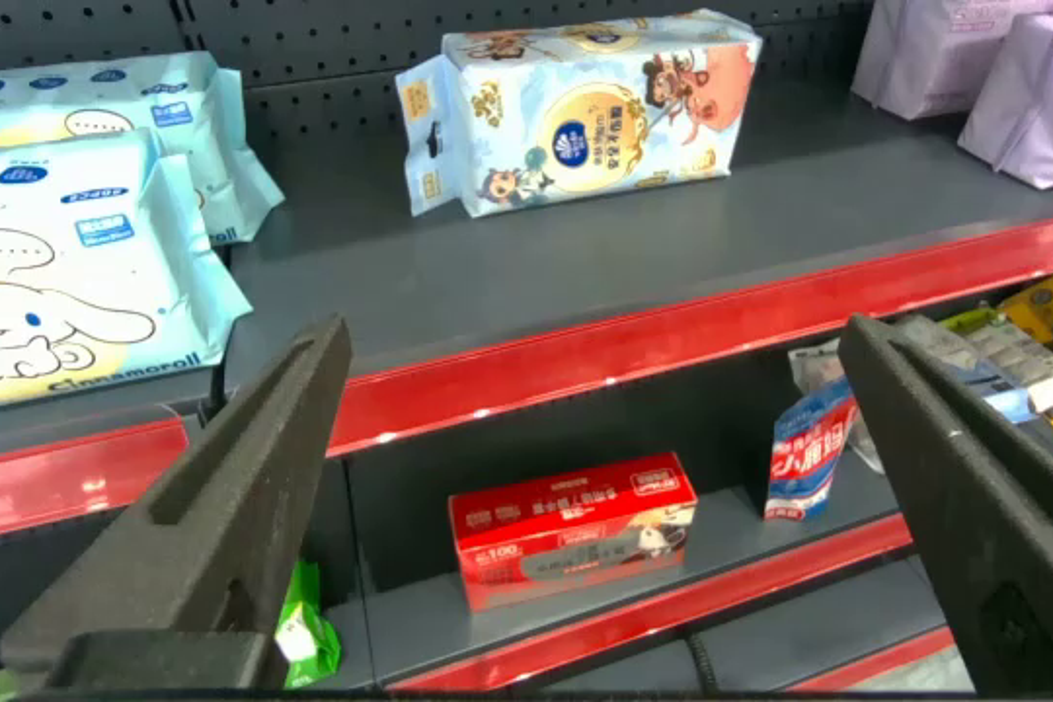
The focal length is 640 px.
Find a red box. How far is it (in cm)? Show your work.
Location: (576, 529)
Edge pixels: (459, 554), (692, 508)
Apparent size = √((692 - 459)² + (554 - 508)²) = 237 px
Physical size ≈ 23.2 cm
Distance = focal length · physical size / apparent size = 640 · 23.2 / 237 = 62.6 cm
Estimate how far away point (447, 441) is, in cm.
85.5
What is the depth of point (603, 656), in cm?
100.7
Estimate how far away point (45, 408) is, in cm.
33.1
